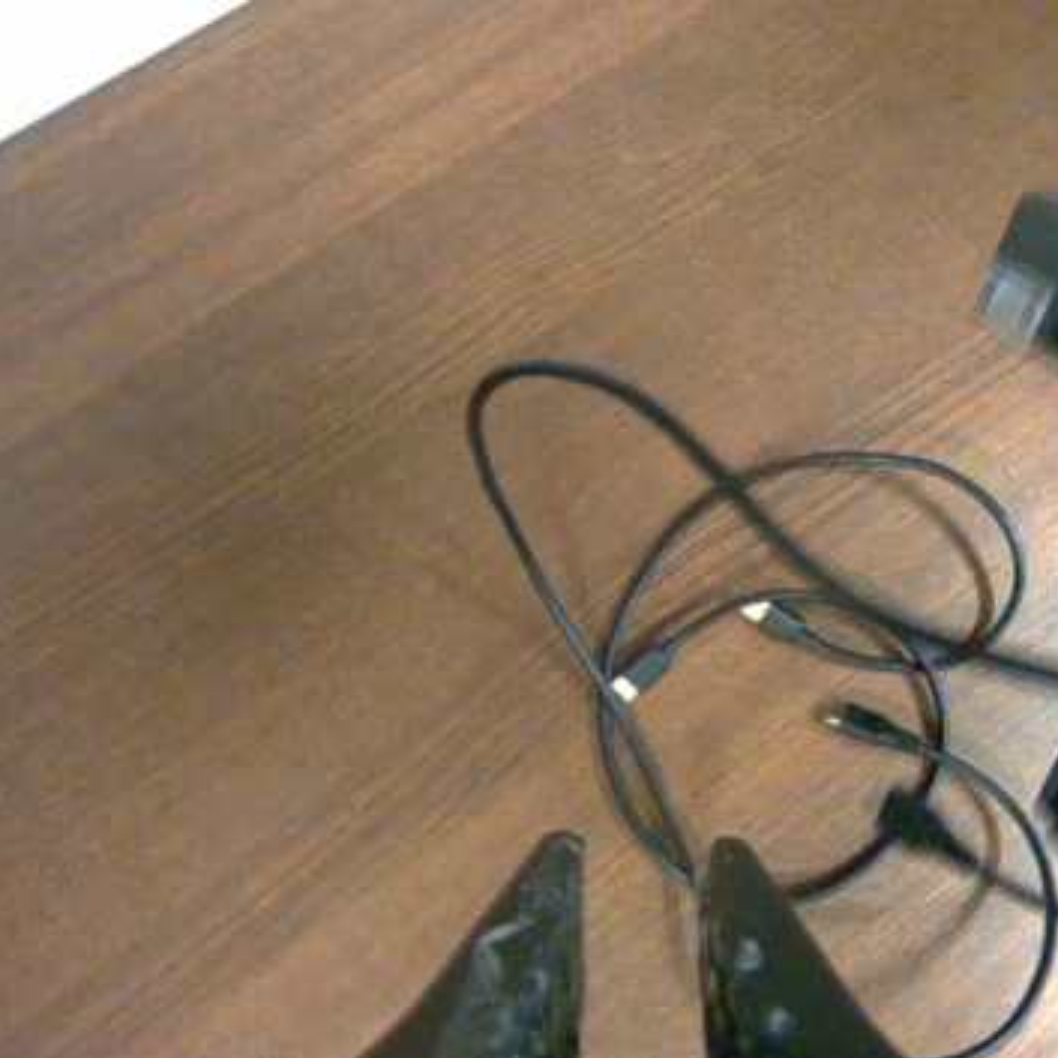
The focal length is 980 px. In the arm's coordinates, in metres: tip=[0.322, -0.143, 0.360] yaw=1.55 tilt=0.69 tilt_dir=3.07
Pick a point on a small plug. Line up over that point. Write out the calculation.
Small plug: pixel (912, 822)
Going straight down, the gripper lands at: (625, 799)
Error right in the picture ≈ 0.136 m
Error up in the picture ≈ -0.009 m
Picture right, in the arm's axes = (cos(yaw), sin(yaw)) = (cos(1.55), sin(1.55)) = (0.021, 1.000)
Picture up, in the arm's axes = (-sin(yaw), cos(yaw)) = (-1.000, 0.021)
Move = error right × picture right + error up × picture up = 0.136 × (0.021, 1.000) + (-0.009) × (-1.000, 0.021) = (0.012, 0.136) m
Target = tip + move = (0.322, -0.143) + (0.012, 0.136) = (0.334, -0.007) m
Length of the move = √(0.012² + 0.136²) = 0.137 m
Lined up already (within 0.02 m)? 0.137 ≥ 0.02, so no
